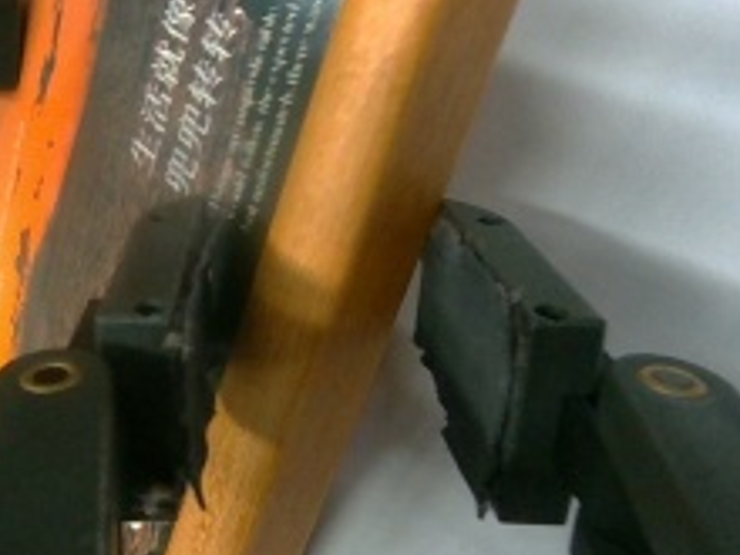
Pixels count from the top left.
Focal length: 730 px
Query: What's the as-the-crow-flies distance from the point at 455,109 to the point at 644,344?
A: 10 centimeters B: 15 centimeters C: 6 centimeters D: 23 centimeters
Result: C: 6 centimeters
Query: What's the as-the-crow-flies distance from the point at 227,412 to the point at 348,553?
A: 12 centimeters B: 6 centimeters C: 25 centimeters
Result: B: 6 centimeters
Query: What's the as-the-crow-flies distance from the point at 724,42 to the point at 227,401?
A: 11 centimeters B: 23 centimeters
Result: A: 11 centimeters
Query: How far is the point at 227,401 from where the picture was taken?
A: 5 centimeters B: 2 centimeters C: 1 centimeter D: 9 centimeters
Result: D: 9 centimeters
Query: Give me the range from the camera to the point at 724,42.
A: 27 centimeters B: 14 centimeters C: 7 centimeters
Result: B: 14 centimeters
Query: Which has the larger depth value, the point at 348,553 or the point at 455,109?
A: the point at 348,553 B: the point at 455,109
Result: A: the point at 348,553
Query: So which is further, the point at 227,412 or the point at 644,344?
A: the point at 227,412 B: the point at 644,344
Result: B: the point at 644,344
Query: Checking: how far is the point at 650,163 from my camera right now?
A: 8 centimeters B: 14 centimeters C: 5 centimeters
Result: B: 14 centimeters
